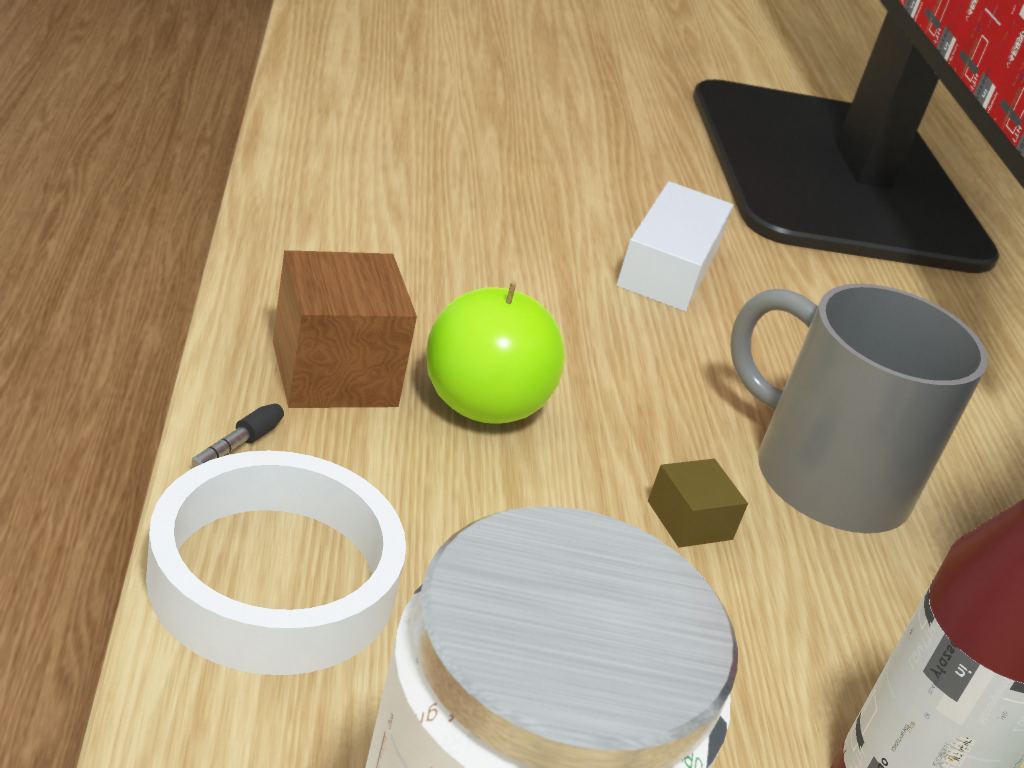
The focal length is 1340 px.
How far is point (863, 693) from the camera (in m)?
0.523
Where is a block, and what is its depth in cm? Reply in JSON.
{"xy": [674, 246], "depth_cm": 71.7}
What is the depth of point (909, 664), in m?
0.436
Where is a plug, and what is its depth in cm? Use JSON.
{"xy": [243, 432], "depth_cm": 55.6}
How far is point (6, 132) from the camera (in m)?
2.375
